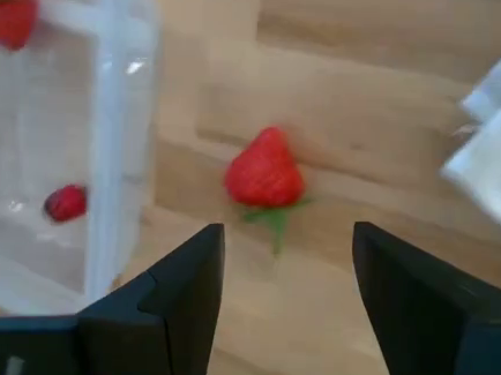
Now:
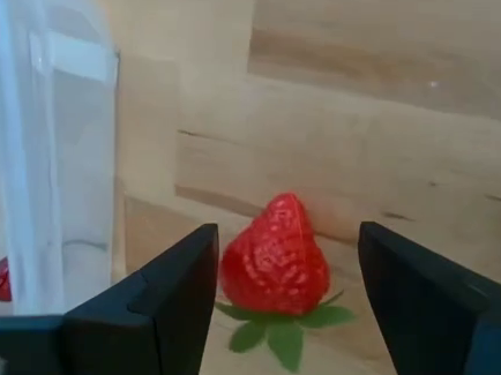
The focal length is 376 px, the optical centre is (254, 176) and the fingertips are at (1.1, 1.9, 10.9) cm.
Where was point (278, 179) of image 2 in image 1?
[273, 120]
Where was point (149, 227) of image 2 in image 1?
[175, 165]
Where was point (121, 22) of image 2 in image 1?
[163, 6]
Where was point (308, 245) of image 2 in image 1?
[287, 160]
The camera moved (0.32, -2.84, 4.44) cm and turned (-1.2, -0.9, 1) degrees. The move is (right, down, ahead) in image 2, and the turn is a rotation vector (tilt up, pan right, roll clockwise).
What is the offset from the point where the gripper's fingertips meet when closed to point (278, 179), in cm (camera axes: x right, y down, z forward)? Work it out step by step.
In image 1: (273, 120)
Lens distortion: small
Without the rotation = (273, 120) rotated by (1.2, 0.9, -1) degrees = (278, 111)
Disparity in y = 111 - 179 = -68 px
Pixels from centre = 111 - 176 = -65 px
Depth = (focal length · move down - pixels from centre · move ahead) / disparity = (376 · (-2.84) - (-65) · 4.44) / (-68) = (-1067.84 - (-288.6)) / (-68) = -779.24 / (-68) = 11.5 cm
Right of the camera = (x - centre x) · depth / focal length = (278 - 254) · 11.5 / 376 = 0.7 cm
Down from the camera = (y - centre y) · depth / focal length = (179 - 176) · 11.5 / 376 = 0.1 cm
Offset = (right, down, depth) - fingertips = (0.7, 0.1, 11.5) - (1.1, 1.9, 10.9) = (-0.4, -1.8, 0.6) cm
Between the fingers? maybe
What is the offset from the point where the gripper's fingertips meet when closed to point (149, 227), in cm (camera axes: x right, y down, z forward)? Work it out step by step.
In image 1: (175, 165)
Lens distortion: small
Without the rotation = (175, 165) rotated by (1.2, 0.9, -1) degrees = (181, 158)
Disparity in y = 158 - 227 = -69 px
Pixels from centre = 158 - 176 = -18 px
Depth = (focal length · move down - pixels from centre · move ahead) / disparity = (376 · (-2.84) - (-18) · 4.44) / (-69) = (-1067.84 - (-79.92)) / (-69) = -987.92 / (-69) = 14.3 cm
Right of the camera = (x - centre x) · depth / focal length = (149 - 254) · 14.3 / 376 = -4.0 cm
Down from the camera = (y - centre y) · depth / focal length = (227 - 176) · 14.3 / 376 = 1.9 cm
Offset = (right, down, depth) - fingertips = (-4.0, 1.9, 14.3) - (1.1, 1.9, 10.9) = (-5.1, 0.0, 3.4) cm
Between the fingers? no
